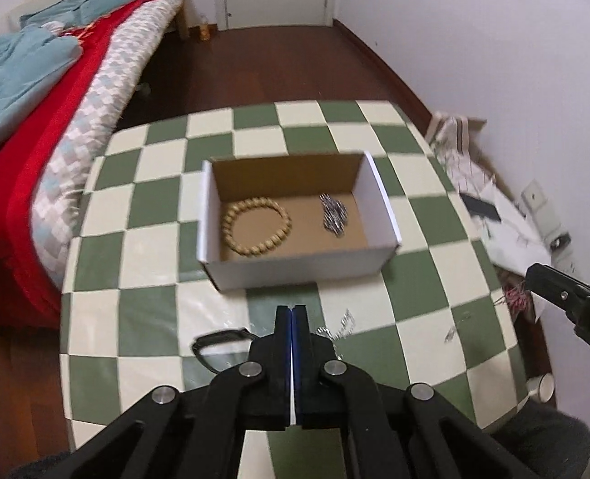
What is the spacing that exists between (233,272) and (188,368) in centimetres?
10.8

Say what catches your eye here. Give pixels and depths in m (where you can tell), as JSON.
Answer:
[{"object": "wooden bead bracelet", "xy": [256, 227]}, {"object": "black band", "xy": [218, 340]}, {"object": "open cardboard box", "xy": [299, 266], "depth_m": 0.248}, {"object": "bed", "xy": [13, 123]}, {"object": "green-and-white checked table", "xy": [150, 213], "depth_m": 0.319}]

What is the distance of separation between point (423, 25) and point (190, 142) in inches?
49.06

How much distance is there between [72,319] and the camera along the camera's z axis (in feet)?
0.793

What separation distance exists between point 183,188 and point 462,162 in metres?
0.827

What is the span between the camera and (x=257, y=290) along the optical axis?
0.924 feet

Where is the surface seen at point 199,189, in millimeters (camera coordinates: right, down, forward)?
(-123, -64, 341)

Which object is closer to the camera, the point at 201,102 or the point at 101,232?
the point at 101,232

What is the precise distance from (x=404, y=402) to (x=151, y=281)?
28.4cm

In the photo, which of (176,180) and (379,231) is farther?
(176,180)

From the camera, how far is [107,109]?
0.460 meters

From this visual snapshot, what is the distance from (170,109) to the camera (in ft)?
3.656

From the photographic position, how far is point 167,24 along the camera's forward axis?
2.972 feet

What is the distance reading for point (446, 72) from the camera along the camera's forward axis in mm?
895

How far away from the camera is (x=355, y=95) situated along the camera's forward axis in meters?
1.238

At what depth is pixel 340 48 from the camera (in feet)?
5.099

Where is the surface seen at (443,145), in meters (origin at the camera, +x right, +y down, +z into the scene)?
(0.453, -0.283, 0.725)

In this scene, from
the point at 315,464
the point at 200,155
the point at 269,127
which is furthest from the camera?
the point at 269,127
